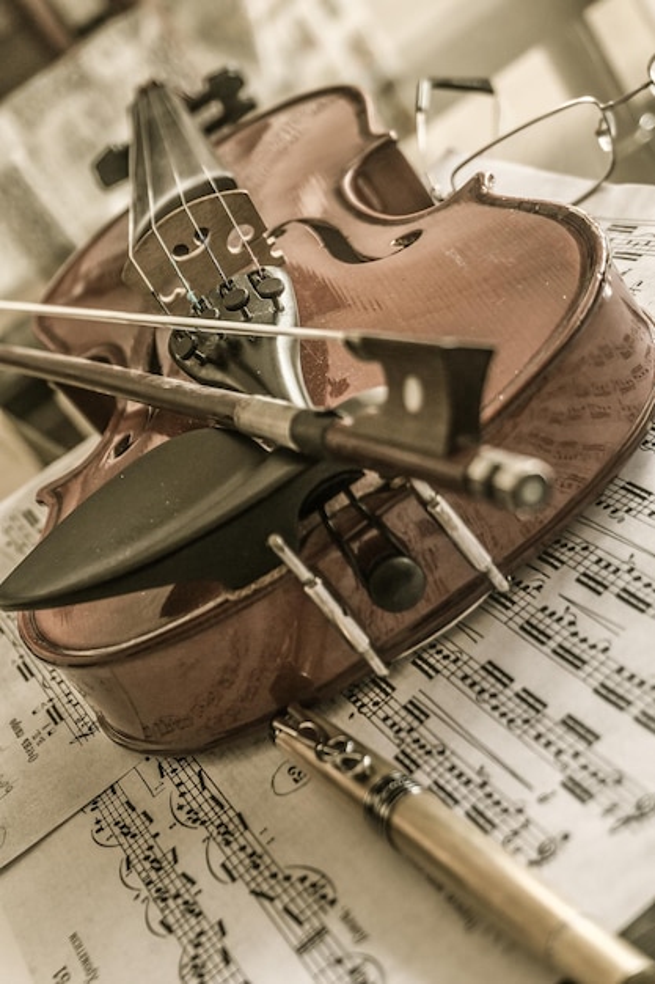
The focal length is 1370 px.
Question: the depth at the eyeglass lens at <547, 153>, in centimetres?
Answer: ~41.0 centimetres.

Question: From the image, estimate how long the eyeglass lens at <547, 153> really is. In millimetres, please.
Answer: ~48 millimetres.

